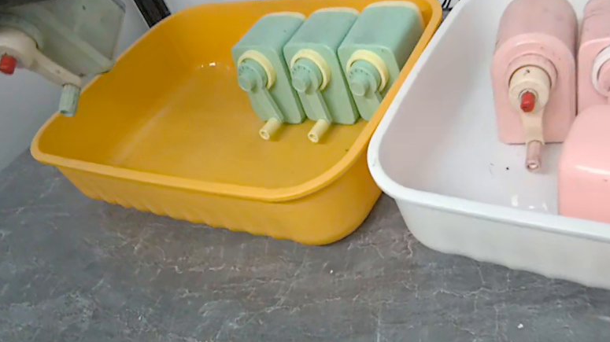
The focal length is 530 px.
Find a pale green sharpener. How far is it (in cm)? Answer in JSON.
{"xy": [261, 68], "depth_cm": 46.2}
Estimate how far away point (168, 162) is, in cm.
53.0
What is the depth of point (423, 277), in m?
0.35
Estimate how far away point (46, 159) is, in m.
0.46
